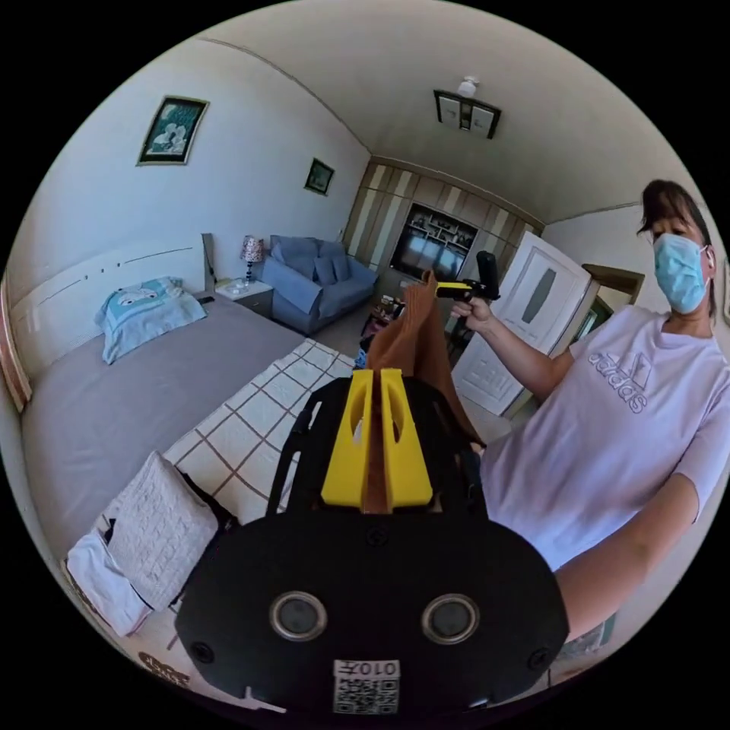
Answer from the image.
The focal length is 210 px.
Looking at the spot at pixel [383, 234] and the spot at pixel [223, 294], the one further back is the spot at pixel [383, 234].
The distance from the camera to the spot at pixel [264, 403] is 3 ft.
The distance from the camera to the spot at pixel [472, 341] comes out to 8 ft.
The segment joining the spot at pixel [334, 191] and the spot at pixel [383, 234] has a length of 4 ft.
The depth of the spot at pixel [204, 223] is 4 ft.
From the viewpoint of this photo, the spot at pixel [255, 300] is 7 ft away.
